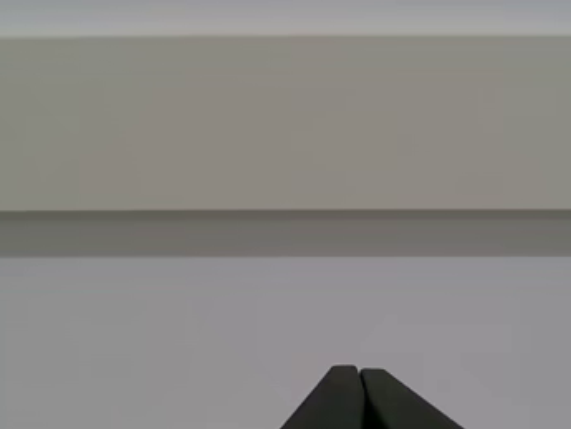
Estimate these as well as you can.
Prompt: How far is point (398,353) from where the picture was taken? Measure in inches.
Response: ~20.7 in

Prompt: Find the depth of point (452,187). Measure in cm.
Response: ~46.5 cm

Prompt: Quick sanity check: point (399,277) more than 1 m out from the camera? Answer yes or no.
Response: no

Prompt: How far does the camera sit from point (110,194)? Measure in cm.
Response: ~47.4 cm

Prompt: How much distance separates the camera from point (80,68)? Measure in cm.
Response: ~45.5 cm

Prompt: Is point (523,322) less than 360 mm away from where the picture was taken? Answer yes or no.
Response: no

